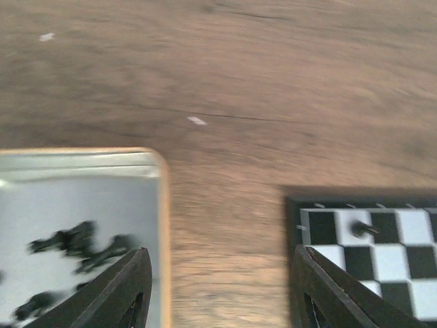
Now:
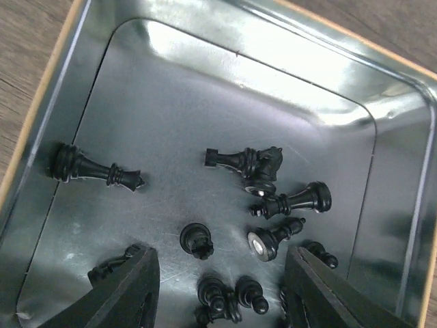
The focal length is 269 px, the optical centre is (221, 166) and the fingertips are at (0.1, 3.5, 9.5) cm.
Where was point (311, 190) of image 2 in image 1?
[117, 241]
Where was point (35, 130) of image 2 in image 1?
out of view
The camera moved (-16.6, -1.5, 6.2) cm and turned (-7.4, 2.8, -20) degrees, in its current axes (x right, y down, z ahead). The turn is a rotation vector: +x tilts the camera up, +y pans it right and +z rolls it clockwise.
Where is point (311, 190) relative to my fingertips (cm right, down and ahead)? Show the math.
Same point in image 1: (117, 241)
Lens distortion: small
With the camera's turn undone = (117, 241) rotated by (7.4, -2.8, 20) degrees = (90, 165)
Disparity in x = 90 - 311 = -221 px
Pixels from centre = 90 - 221 = -131 px
Depth = (focal length * move right - pixels from centre * move ahead) / disparity = (269 * (-16.6) - (-131) * 6.2) / (-221) = (-4465.4 - (-812.2)) / (-221) = -3653.2 / (-221) = 16.5 cm
Right of the camera = (x - centre x) * depth / focal length = (311 - 221) * 16.5 / 269 = 5.5 cm
Down from the camera = (y - centre y) * depth / focal length = (190 - 166) * 16.5 / 269 = 1.5 cm
From the fingertips = (right, down, depth) - fingertips = (5.5, 1.5, 16.5) - (0.1, 3.5, 9.5) = (5.4, -2.0, 7.0) cm
If I closed now, would that point be between the fingertips? no
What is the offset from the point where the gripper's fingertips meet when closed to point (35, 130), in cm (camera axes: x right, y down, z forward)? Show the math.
Same point in image 1: out of view, so can't triangulate
Estimated depth ≈ 9.5 cm
Right of the camera = (x - centre x) * depth / focal length = (35 - 221) * 9.5 / 269 = -6.6 cm
Down from the camera = (y - centre y) * depth / focal length = (130 - 166) * 9.5 / 269 = -1.3 cm
From the fingertips = (right, down, depth) - fingertips = (-6.6, -1.3, 9.5) - (0.1, 3.5, 9.5) = (-6.7, -4.8, 0.0) cm
If I closed now, would that point be between the fingertips? no
